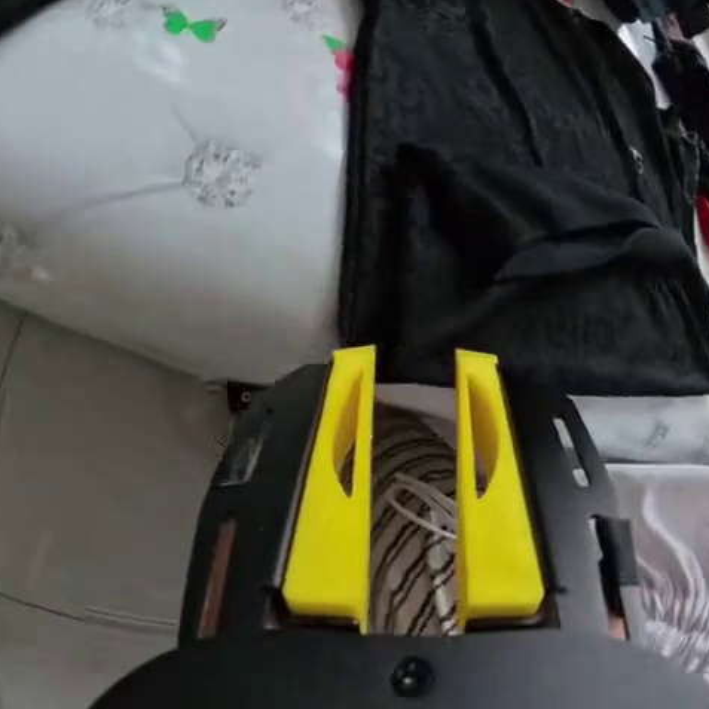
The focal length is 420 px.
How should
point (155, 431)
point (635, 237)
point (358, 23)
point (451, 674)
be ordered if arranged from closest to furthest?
point (451, 674)
point (358, 23)
point (635, 237)
point (155, 431)

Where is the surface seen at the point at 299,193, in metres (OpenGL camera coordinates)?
(-0.029, 0.080, -0.201)

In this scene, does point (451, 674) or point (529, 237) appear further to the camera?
point (529, 237)

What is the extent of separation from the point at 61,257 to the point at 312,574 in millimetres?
182

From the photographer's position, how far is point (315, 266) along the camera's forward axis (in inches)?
8.08

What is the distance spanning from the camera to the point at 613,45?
38.2 centimetres

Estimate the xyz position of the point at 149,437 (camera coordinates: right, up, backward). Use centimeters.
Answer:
(-44.7, -17.6, -85.0)

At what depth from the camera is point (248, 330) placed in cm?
20.8

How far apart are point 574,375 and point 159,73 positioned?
0.318 m

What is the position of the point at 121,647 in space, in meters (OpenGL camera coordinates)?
(-0.570, -0.667, -0.761)

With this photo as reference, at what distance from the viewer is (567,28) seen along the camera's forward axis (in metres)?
0.355

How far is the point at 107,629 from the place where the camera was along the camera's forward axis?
2.480 feet

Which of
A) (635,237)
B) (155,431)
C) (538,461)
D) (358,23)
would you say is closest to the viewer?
(538,461)

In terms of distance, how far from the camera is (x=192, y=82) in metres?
0.179

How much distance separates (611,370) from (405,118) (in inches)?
9.75

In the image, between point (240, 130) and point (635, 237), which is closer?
point (240, 130)

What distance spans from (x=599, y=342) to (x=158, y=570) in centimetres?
97.0

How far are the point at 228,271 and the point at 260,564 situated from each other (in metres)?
0.150

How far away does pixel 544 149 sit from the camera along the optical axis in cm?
29.9

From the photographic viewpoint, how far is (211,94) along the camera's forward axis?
0.602ft

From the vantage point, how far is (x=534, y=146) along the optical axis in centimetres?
29.1

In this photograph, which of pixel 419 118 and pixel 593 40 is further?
pixel 593 40

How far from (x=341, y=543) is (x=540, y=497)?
0.127ft
